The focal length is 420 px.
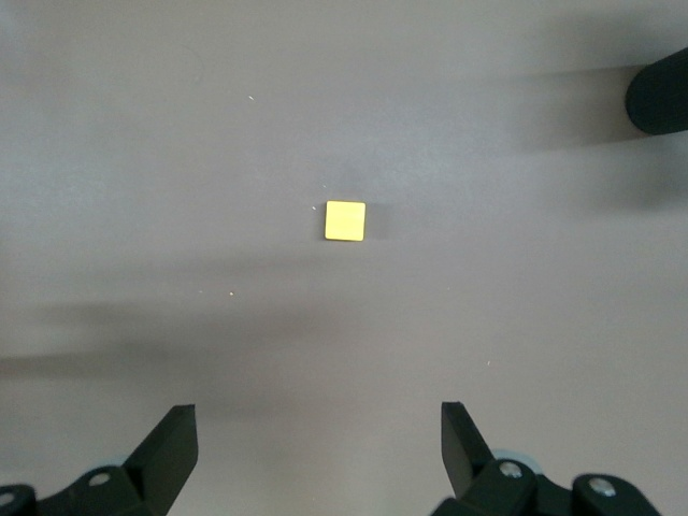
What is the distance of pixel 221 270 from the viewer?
23.59 inches

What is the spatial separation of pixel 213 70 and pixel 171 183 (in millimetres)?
164

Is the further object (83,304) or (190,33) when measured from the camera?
(83,304)

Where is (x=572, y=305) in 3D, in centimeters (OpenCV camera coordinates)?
(32.7, 6.7, 59.9)

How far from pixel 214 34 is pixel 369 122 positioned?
0.24m

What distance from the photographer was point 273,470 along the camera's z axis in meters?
0.64

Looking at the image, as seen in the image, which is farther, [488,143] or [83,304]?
[83,304]

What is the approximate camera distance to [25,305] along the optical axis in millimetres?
610

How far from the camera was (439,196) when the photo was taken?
1.904 feet

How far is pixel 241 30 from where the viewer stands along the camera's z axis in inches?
21.74

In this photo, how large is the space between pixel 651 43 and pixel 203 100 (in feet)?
1.98

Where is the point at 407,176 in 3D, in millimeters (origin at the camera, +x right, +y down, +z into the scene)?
(85, -115, 577)

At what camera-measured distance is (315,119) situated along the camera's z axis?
568 mm

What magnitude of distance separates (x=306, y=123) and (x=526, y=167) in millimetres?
308

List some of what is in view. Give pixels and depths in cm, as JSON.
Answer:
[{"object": "block", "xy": [345, 219], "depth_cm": 54.1}]

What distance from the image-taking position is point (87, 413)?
633 millimetres

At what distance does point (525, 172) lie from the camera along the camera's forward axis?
57.3cm
